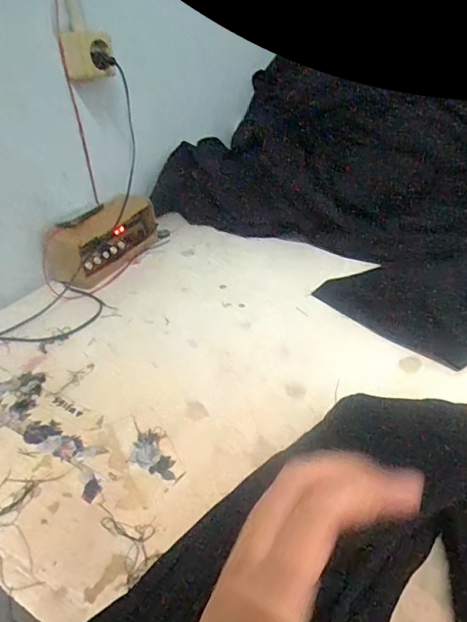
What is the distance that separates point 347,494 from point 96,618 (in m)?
0.245

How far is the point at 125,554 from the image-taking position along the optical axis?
34.2 cm

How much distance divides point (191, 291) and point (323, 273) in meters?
0.194

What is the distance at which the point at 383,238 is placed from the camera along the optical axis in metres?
0.660

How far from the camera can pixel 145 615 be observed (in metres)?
0.294

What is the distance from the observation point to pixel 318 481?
0.171m

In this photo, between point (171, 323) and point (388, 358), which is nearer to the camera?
point (388, 358)

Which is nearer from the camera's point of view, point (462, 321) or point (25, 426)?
point (25, 426)

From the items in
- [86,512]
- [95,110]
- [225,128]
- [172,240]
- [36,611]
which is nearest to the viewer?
[36,611]

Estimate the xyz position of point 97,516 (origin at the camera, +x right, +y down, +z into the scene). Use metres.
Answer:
(-0.114, 0.173, 0.370)

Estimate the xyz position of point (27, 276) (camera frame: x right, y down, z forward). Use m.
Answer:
(-0.325, -0.055, 0.697)

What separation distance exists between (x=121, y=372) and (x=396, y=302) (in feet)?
1.164

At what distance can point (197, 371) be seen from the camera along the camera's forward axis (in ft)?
1.661

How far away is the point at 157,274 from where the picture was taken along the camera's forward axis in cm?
68.5

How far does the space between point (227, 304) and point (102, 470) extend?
0.278 metres

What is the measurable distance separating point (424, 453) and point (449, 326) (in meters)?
0.233

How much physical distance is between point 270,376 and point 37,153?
0.441 m

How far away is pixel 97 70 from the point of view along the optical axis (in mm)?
619

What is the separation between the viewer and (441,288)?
1.865 ft

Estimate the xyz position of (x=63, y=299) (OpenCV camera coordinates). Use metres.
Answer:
(-0.241, -0.017, 0.628)

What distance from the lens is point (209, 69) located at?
2.996ft

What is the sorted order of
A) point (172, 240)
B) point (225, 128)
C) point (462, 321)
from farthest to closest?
point (225, 128), point (172, 240), point (462, 321)

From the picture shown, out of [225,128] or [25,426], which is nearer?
[25,426]
